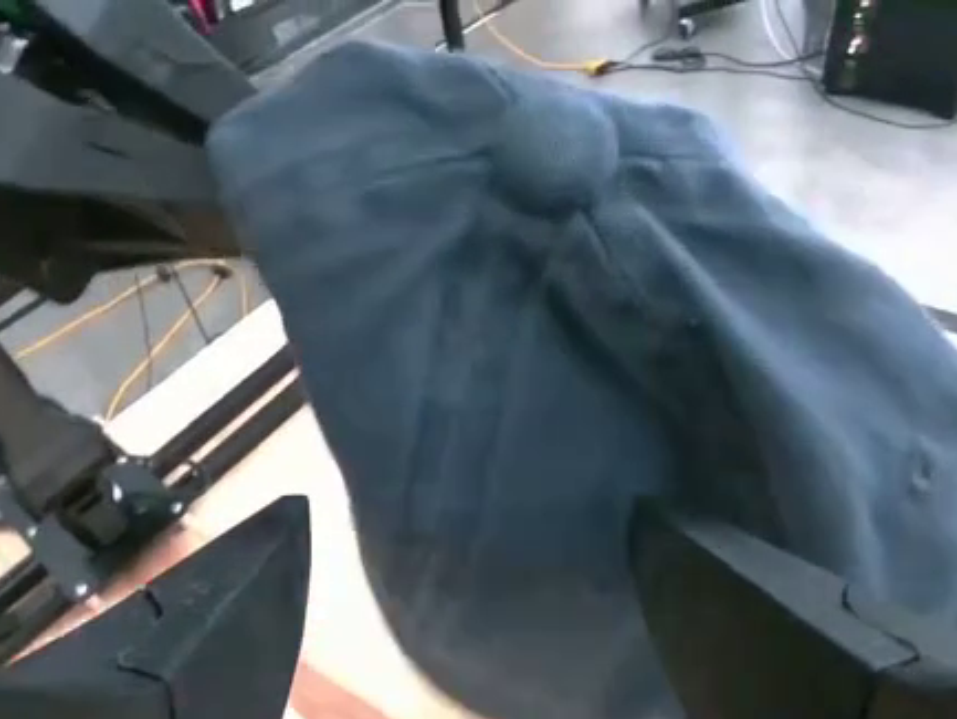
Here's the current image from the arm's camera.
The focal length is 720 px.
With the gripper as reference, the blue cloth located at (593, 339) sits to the right.
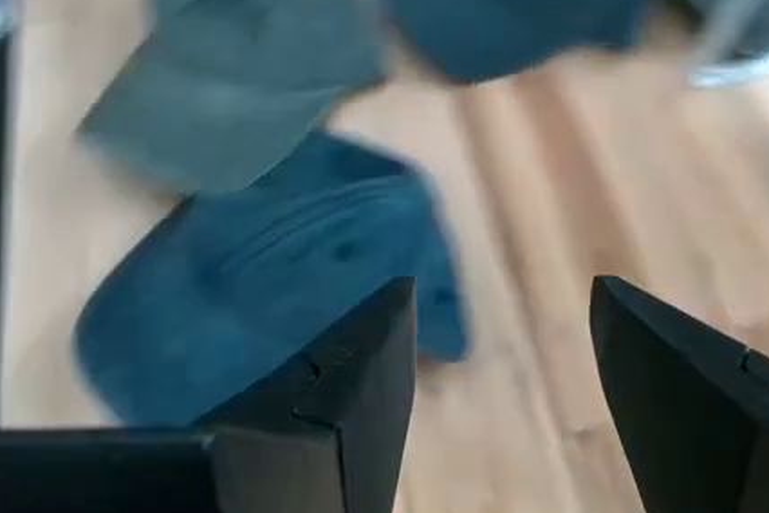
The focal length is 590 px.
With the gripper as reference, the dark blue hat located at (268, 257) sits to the left.
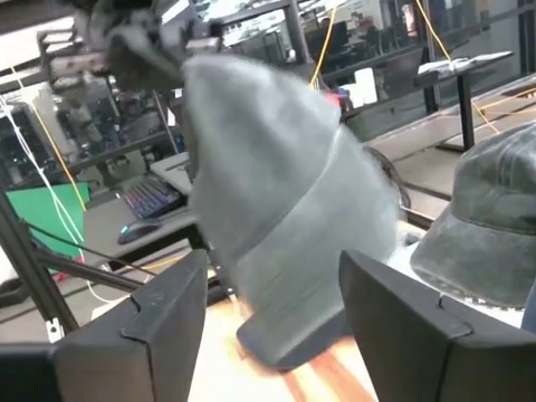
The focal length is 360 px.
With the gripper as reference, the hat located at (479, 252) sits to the right.
